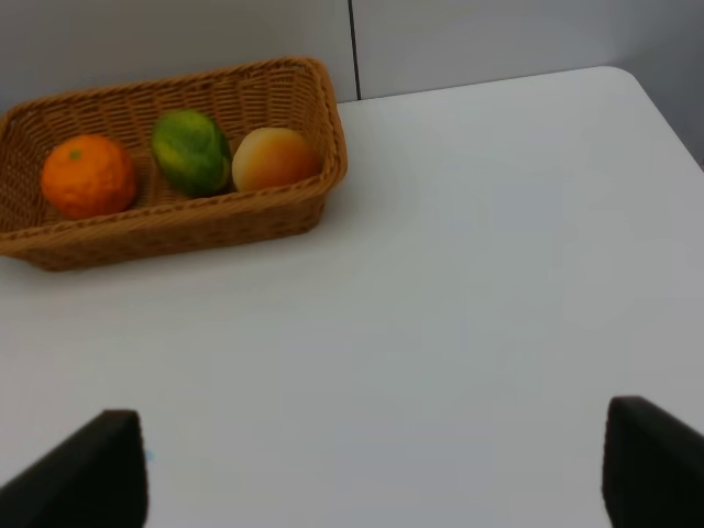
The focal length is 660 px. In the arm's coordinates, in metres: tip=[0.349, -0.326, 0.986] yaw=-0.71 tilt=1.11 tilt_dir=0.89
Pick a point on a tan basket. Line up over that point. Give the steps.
Tan basket: pixel (177, 235)
Going straight down, the gripper lands: below the picture
Error right in the picture ≈ -0.158 m
Error up in the picture ≈ 0.313 m
Picture right, in the arm's axes = (cos(yaw), sin(yaw)) = (cos(-0.71), sin(-0.71)) = (0.758, -0.652)
Picture up, in the arm's axes = (-sin(yaw), cos(yaw)) = (0.652, 0.758)
Move = error right × picture right + error up × picture up = -0.158 × (0.758, -0.652) + 0.313 × (0.652, 0.758) = (0.084, 0.340) m
Goal = tip + move = (0.349, -0.326) + (0.084, 0.340) = (0.433, 0.014) m
Length of the move = √(0.084² + 0.340²) = 0.350 m
Lined up before moving (within 0.02 m)? 0.350 ≥ 0.02, so no
